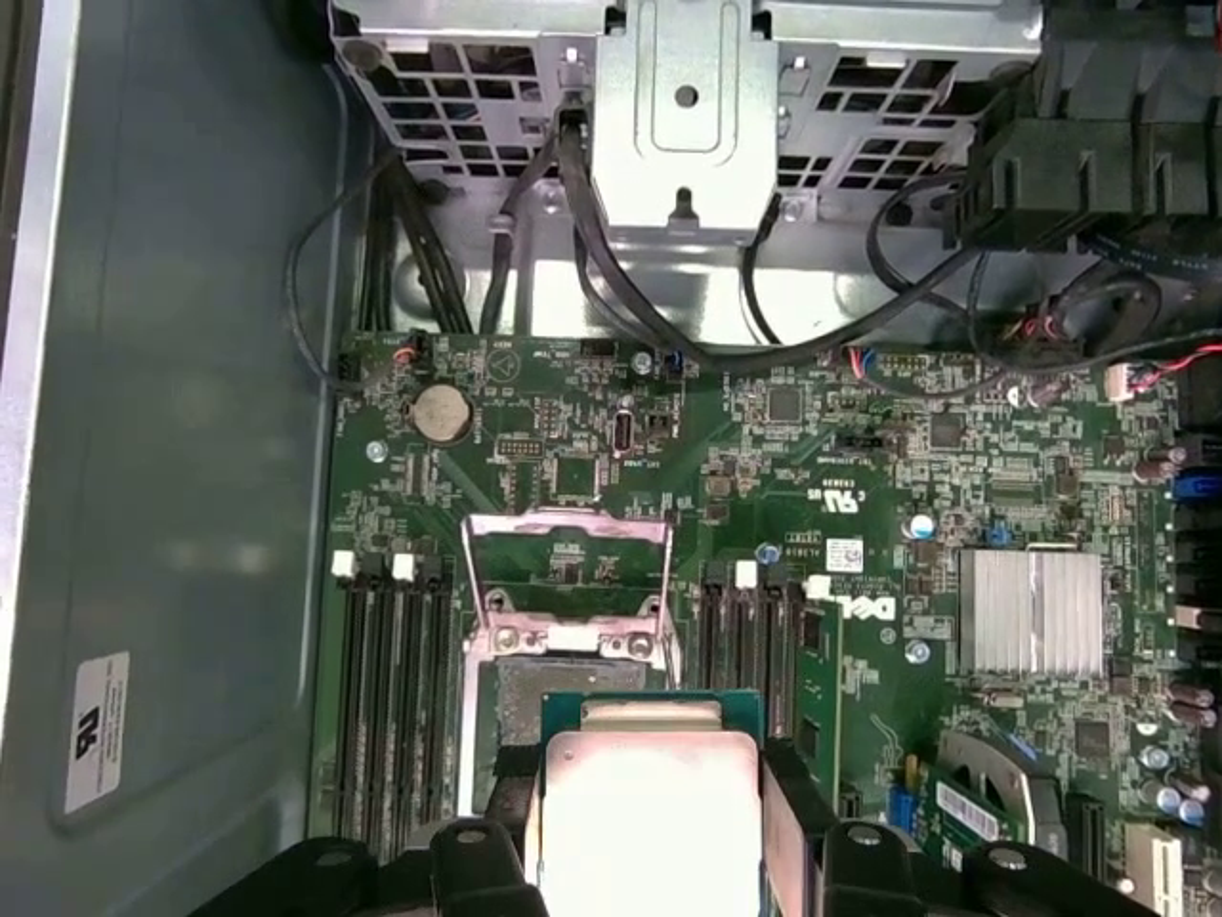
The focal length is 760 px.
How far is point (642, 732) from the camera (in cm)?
14.9
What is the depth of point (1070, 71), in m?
0.200
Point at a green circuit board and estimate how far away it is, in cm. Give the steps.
Location: (795, 472)
Endpoints: (326, 594), (1166, 598)
Size in the image = √((1166 − 326)² + (598 − 594)²) = 840 px
Actual size ≈ 29.6 cm
Distance = focal length × actual size ÷ size in the image = 760 × 29.6 ÷ 840 = 26.8 cm
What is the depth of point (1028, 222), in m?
0.208
